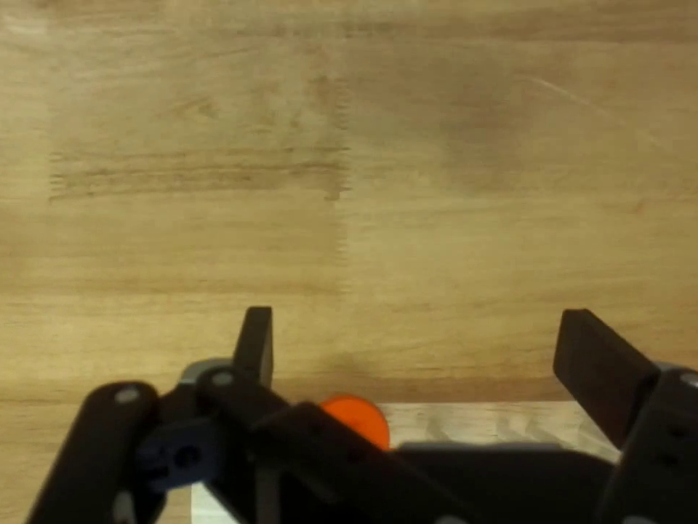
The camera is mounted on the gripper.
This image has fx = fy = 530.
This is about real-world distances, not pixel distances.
Straight-line distance, point (315, 290) to point (184, 28): 13.4 cm.
The depth at point (546, 152) is 26.8 cm.
The estimated depth of point (565, 411) from the camera is 25.1 cm.
The distance between the lens and point (576, 290) is 26.9 cm.
The distance separating point (576, 290) and point (565, 411) is roughly 5.8 cm.
The distance between the lens and point (412, 67) is 25.7 cm.
